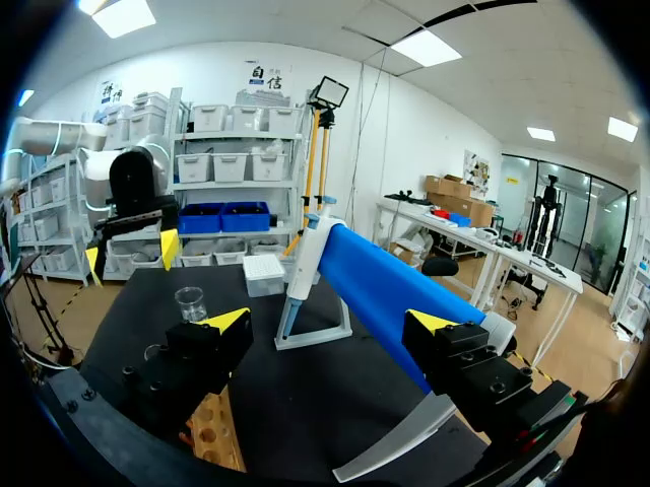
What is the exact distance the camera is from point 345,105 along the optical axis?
224.0 cm

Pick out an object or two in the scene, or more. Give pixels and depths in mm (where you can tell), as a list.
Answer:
- long blue roll (379, 294): 179 mm
- black tabletop (301, 397): 277 mm
- pipette (303, 266): 275 mm
- beaker (190, 302)
- white stand (316, 336): 410 mm
- wooden rack (213, 433)

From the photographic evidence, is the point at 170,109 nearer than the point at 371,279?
No

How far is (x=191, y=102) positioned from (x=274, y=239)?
1818 mm

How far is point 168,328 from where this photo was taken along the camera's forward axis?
354mm

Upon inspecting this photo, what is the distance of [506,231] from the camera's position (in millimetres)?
4062

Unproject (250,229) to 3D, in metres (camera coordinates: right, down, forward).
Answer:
(-0.664, -0.065, 1.716)

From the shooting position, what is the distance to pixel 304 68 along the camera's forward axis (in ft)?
6.21

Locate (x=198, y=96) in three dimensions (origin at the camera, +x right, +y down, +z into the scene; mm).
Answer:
(-1376, -1480, 1575)

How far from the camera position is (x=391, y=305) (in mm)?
164

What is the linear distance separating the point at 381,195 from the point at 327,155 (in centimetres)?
95.6

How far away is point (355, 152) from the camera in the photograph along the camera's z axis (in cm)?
249.1

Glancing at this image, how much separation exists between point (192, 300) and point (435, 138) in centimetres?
366.6

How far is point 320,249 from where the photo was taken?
0.903ft

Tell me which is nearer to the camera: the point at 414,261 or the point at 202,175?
the point at 202,175

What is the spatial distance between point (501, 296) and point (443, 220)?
54.13 inches

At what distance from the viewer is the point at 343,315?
16.11 inches

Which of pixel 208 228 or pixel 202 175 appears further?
pixel 208 228
